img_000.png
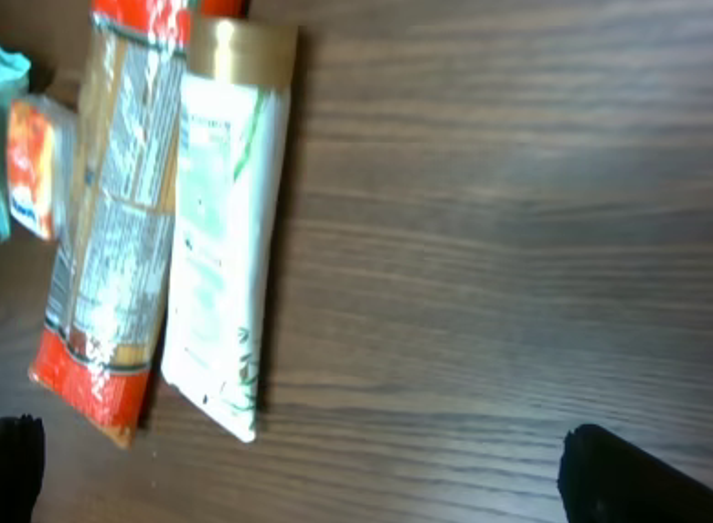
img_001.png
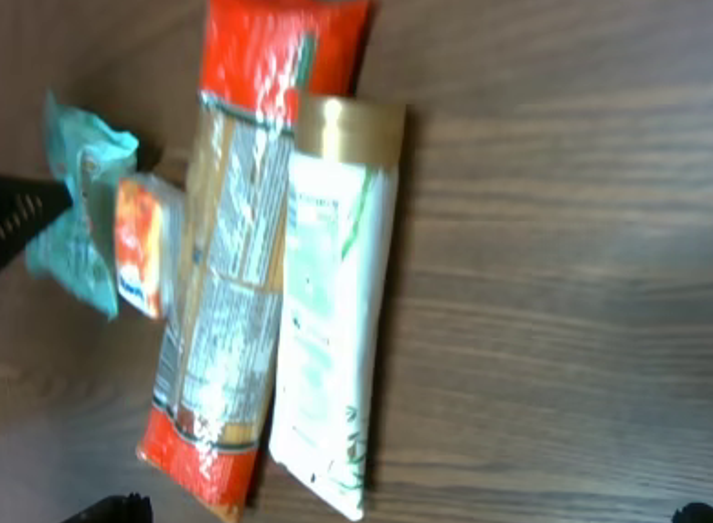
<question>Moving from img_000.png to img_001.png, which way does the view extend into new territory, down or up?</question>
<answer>Up</answer>
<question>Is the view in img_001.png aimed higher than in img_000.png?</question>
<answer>Yes</answer>
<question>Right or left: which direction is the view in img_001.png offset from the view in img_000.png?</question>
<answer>Left</answer>
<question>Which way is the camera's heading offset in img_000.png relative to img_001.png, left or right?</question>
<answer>Right</answer>
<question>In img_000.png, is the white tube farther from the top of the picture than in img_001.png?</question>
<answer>No</answer>
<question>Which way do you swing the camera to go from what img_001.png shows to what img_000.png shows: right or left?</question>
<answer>Right</answer>
